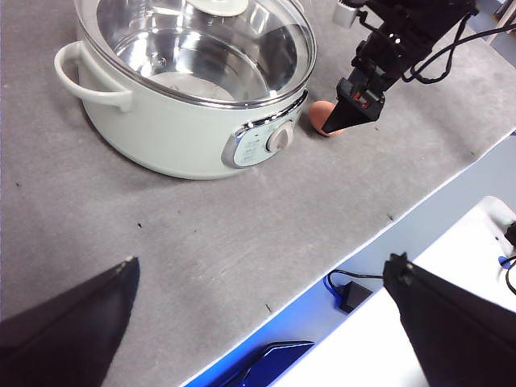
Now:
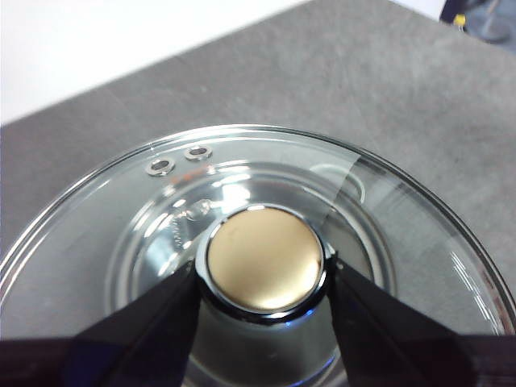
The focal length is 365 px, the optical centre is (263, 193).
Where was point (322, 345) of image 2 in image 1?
out of view
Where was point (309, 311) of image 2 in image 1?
moved
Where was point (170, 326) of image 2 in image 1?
on the gripper
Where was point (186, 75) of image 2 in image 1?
out of view
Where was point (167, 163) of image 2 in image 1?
out of view
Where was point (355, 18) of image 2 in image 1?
out of view
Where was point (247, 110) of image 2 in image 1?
out of view
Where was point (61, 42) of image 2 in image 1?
out of view
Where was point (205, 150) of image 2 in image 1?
out of view
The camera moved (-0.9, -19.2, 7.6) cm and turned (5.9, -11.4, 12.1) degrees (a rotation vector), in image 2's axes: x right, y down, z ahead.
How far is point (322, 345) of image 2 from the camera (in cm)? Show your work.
In image 1: out of view, so can't triangulate
Estimated depth: about 12.8 cm
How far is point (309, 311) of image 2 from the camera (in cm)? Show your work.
In image 1: it moved, so can't triangulate
Estimated depth: about 10.5 cm
